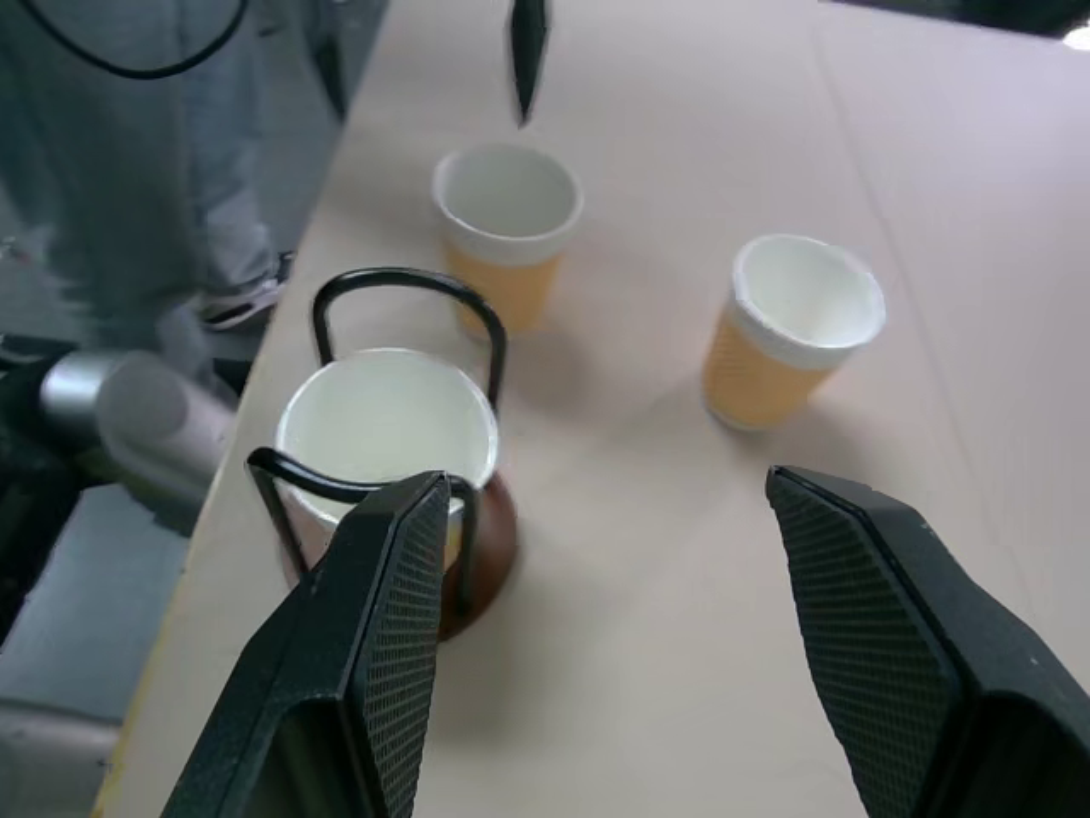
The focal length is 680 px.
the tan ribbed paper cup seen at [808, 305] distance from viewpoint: 0.35 m
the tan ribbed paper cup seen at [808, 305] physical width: 0.06 m
